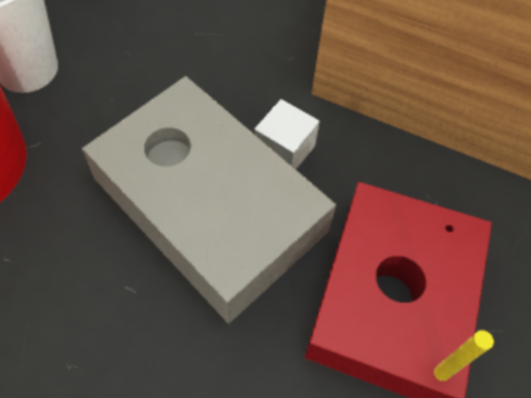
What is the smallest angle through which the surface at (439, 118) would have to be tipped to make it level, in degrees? 90 degrees.
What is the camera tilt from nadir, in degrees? 29 degrees.
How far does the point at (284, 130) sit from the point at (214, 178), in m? 0.062 meters.
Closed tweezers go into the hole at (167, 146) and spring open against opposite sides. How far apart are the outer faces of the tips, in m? 0.030 meters.
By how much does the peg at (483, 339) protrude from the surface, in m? 0.062 meters.
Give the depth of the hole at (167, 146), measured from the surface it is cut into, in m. 0.015 meters.
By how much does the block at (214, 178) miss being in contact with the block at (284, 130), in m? 0.007 meters.
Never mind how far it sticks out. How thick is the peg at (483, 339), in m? 0.008 meters.
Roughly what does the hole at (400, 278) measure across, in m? 0.028 meters.
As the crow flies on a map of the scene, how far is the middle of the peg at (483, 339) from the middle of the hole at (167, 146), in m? 0.201 meters.
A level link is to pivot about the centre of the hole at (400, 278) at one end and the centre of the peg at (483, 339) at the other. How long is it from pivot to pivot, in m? 0.052 meters.
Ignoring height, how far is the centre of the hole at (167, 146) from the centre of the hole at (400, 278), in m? 0.160 meters.
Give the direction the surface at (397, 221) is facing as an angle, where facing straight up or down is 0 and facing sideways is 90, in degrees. 0 degrees.
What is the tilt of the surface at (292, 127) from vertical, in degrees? 90 degrees.
